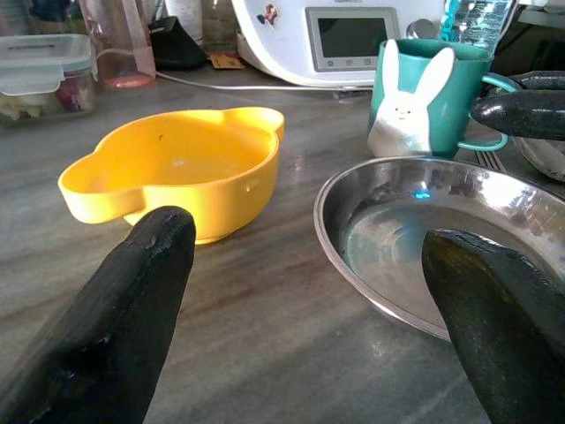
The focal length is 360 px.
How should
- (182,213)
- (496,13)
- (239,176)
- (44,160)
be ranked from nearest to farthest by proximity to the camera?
(182,213)
(239,176)
(44,160)
(496,13)

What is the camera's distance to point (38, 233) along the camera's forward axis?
225 millimetres

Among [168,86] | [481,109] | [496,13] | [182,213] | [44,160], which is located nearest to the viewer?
[182,213]

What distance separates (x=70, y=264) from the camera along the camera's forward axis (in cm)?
20.4

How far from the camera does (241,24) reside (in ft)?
1.397

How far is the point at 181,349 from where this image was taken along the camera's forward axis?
0.533 feet

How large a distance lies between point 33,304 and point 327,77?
1.227ft

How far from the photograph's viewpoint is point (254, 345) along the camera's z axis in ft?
0.542

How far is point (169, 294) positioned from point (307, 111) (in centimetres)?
36.1

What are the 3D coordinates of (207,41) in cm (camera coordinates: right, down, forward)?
(-12.9, -28.8, 59.9)

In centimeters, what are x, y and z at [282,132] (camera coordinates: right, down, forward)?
(-0.1, -5.3, 23.9)

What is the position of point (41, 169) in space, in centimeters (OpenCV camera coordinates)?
(-20.0, -3.6, 29.3)

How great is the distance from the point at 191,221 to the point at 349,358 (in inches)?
4.11

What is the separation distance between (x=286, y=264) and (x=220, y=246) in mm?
43

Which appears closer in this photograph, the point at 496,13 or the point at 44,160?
the point at 44,160

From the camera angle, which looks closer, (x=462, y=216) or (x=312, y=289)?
(x=312, y=289)

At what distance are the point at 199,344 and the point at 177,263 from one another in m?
0.093

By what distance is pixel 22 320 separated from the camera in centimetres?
17.4

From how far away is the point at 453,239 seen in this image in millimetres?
87

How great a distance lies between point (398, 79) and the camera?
251mm

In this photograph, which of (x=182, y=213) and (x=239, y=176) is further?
(x=239, y=176)

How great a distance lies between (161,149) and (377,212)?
0.508 feet

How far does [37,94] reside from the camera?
1.111 feet
